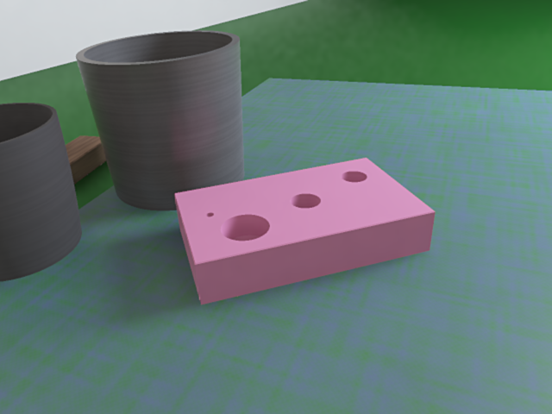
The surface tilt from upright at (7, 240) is 5°.
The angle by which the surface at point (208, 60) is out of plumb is 3°.
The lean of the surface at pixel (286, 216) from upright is 90°.
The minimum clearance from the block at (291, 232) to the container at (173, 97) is 2.2 centimeters.
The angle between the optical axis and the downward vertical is 60°.
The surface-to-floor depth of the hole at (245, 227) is 1.3 centimeters.
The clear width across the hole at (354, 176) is 1.5 centimeters.
